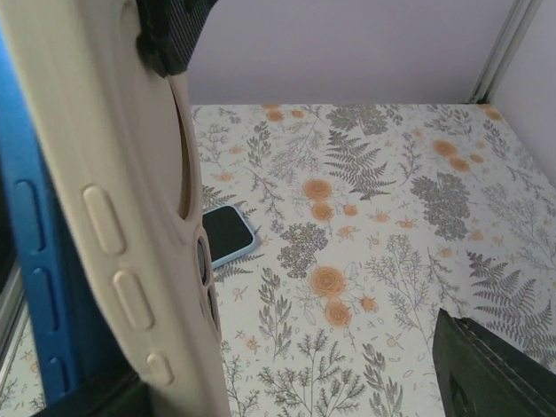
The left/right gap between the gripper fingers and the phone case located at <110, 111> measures 2.9 cm to the left.
